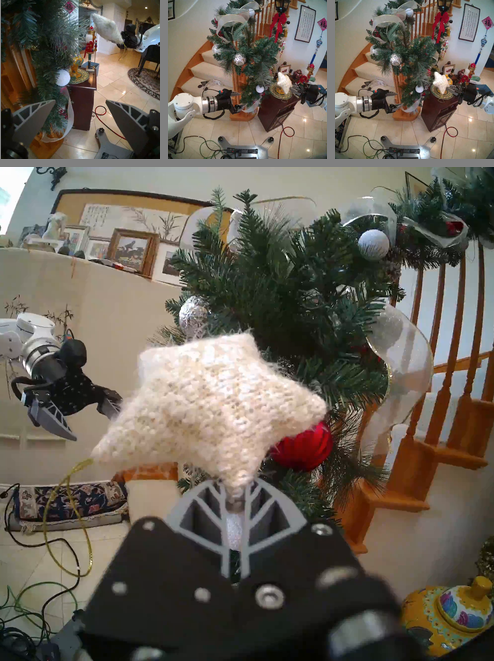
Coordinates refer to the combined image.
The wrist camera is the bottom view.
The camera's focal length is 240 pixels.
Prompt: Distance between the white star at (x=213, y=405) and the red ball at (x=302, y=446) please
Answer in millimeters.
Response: ~169 millimeters

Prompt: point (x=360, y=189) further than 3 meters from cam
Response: No

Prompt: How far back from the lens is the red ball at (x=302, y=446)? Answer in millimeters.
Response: ~260 millimeters

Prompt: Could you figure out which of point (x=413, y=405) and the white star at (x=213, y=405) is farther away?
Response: Point (x=413, y=405)

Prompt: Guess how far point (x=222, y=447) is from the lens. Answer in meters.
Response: ~0.115 meters

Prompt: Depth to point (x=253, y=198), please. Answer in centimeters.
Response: ~24.2 centimeters

